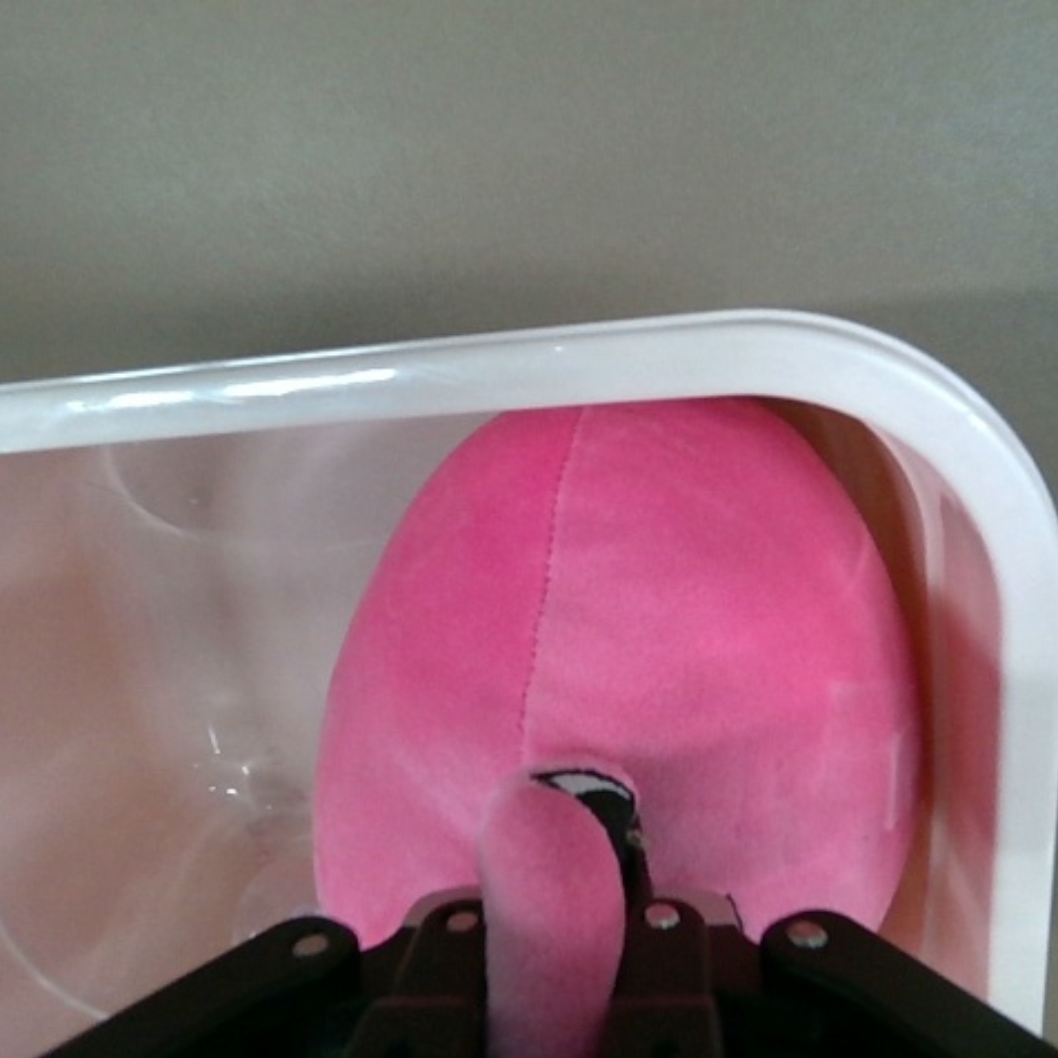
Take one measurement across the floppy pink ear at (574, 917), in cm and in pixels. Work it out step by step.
True span ≈ 1.9 cm
Edges: (486, 923), (624, 915)
Apparent span = √((624 - 486)² + (923 - 915)²) = 138 px
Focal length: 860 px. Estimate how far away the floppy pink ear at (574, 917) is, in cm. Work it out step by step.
Depth = focal length × true span / apparent span = 860 × 1.9 / 138 = 11.8 cm
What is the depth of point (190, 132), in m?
0.28
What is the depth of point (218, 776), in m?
0.36
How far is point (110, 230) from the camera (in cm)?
29.1
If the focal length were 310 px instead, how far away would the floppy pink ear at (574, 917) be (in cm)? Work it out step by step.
Depth = focal length × true span / apparent span = 310 × 1.9 / 138 = 4.3 cm
